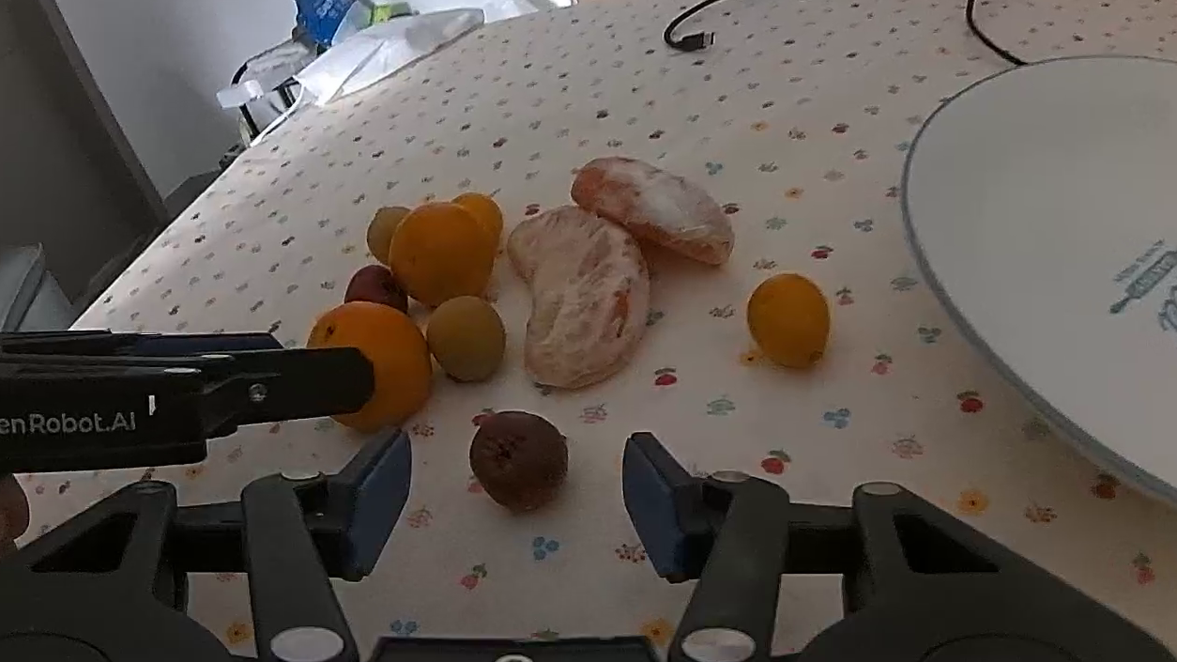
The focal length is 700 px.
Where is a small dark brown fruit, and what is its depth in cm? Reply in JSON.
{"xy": [518, 454], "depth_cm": 17.0}
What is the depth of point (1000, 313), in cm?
15.3
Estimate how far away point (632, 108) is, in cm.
35.3
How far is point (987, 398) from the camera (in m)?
0.151
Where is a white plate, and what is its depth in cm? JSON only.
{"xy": [1076, 196], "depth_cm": 17.7}
